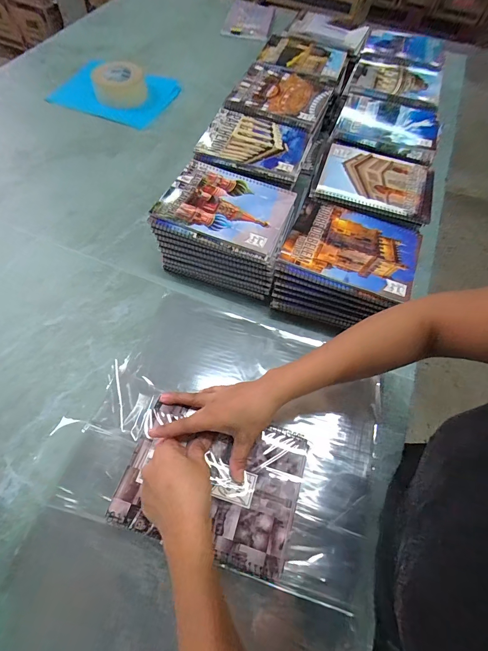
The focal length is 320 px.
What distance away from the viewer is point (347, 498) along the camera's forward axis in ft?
1.428

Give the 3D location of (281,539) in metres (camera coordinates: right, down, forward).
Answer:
(0.042, 0.236, 0.357)

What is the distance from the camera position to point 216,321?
21.51 inches

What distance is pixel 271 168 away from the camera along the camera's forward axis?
1.951 feet

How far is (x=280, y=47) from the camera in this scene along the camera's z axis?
81.0 centimetres

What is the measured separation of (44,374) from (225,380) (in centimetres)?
27.6

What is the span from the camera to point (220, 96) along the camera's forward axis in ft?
2.711

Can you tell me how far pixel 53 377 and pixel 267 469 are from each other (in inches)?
13.63

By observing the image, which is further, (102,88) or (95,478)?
(102,88)

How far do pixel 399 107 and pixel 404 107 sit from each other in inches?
0.45

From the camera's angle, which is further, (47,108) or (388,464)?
(47,108)

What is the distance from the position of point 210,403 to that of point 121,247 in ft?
1.269

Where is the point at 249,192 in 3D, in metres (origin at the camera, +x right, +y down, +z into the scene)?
(0.009, -0.222, 0.539)

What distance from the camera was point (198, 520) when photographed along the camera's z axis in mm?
293

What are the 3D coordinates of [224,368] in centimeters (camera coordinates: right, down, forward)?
(-3.2, 7.1, 52.9)

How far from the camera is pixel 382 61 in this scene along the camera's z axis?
0.823 m

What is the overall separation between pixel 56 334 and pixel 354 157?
0.622 m

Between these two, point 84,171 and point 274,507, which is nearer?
point 274,507

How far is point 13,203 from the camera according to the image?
0.659 meters

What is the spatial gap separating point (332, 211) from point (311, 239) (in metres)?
0.075

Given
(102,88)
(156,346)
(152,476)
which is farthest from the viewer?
(102,88)

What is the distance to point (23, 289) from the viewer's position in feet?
1.843

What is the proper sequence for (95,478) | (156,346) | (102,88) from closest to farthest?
(95,478)
(156,346)
(102,88)
